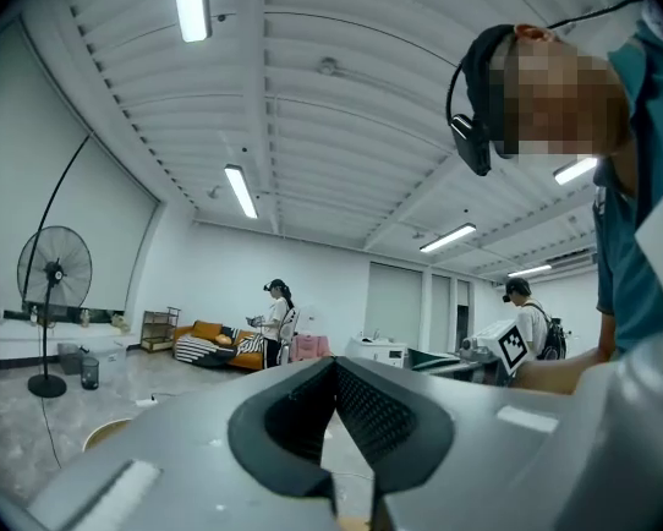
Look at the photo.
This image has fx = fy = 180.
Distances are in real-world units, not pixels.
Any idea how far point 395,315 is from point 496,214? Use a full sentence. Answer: The distance from point 395,315 to point 496,214 is 3.00 meters.
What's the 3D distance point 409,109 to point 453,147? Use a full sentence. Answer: distance from point 409,109 to point 453,147 is roughly 0.63 meters
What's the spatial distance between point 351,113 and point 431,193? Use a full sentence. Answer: The estimated distance from point 431,193 to point 351,113 is 1.28 meters.
